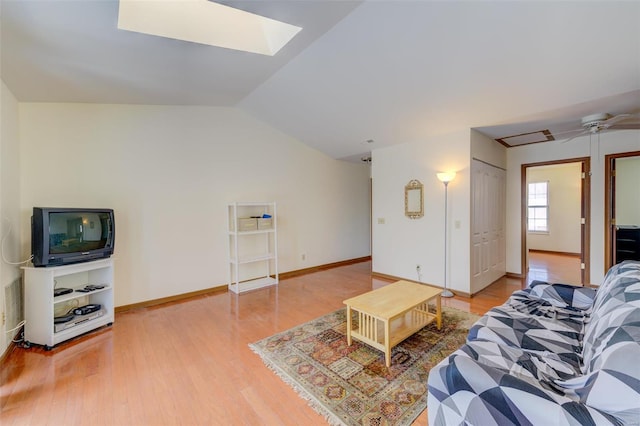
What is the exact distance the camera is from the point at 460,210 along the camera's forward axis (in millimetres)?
3961

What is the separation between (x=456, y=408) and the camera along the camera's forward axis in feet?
4.09

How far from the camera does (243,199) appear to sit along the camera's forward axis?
184 inches

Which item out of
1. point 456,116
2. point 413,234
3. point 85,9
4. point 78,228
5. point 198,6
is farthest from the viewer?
point 413,234

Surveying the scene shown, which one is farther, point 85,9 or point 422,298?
point 422,298

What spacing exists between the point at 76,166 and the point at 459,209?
16.8ft

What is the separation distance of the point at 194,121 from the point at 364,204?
418 centimetres

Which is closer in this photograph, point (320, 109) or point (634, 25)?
point (634, 25)

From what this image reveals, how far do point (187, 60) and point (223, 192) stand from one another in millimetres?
2162

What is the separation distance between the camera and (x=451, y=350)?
97.5 inches

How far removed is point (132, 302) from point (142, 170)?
5.94ft

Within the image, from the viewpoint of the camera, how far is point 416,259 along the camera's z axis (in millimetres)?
4488

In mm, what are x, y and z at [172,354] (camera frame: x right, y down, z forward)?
(-1395, 1338, 2525)

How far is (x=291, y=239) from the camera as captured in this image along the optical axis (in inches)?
208

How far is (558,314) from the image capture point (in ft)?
7.52

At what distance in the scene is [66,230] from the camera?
2809mm

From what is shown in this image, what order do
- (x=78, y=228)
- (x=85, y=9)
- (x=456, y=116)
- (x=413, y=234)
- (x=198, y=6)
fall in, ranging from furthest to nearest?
(x=413, y=234) > (x=456, y=116) > (x=78, y=228) > (x=198, y=6) > (x=85, y=9)

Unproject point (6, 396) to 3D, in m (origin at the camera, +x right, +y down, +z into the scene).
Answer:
(-2.31, 1.35, 1.97)

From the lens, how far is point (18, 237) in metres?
2.79

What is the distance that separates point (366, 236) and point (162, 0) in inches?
226

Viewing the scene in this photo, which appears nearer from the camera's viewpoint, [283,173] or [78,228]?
[78,228]

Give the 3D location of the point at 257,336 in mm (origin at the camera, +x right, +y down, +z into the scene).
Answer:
(-667, 1317, 2848)

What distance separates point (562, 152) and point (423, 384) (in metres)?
4.69
